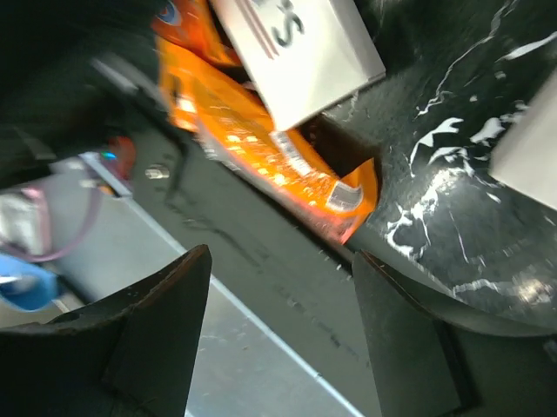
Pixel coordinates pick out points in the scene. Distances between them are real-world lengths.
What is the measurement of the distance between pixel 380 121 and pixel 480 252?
0.310 ft

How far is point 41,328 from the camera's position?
57 millimetres

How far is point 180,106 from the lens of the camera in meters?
0.255

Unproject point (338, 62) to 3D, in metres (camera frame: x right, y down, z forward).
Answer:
(0.026, -0.070, 0.157)

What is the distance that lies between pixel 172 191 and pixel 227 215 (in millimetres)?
64

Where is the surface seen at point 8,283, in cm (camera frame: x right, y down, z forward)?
(-45.5, 11.9, 56.0)

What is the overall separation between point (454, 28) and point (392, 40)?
2.9 cm

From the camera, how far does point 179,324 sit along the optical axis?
0.106m

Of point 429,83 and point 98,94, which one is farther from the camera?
point 98,94

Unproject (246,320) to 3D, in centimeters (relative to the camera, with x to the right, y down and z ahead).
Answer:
(-3.5, 10.9, 34.3)

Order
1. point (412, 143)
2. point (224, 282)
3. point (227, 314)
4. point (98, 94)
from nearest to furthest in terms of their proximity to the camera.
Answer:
1. point (412, 143)
2. point (98, 94)
3. point (224, 282)
4. point (227, 314)

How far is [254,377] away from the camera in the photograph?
0.387m

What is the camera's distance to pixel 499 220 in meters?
0.181

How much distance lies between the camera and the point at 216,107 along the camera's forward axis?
0.713ft

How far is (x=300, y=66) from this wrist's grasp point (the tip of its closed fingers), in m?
0.093

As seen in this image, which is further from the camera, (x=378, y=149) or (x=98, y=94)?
(x=98, y=94)

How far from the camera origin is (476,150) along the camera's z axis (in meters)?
0.172

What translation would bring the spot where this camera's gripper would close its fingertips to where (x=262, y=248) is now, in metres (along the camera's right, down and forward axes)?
(-0.015, 0.011, 0.137)

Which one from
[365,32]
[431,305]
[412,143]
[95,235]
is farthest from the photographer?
[95,235]

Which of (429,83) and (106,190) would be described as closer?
(429,83)

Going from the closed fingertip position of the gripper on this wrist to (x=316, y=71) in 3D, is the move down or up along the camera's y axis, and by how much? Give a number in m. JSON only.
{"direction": "up", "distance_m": 0.088}

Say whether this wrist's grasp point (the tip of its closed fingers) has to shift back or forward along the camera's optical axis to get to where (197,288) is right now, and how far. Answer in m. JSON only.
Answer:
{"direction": "back", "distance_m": 0.022}

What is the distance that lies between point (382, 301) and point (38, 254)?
627mm

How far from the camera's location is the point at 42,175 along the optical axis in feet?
0.846

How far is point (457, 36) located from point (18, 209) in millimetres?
558

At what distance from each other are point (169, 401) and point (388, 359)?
0.210 feet

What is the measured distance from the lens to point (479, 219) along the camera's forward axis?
186mm
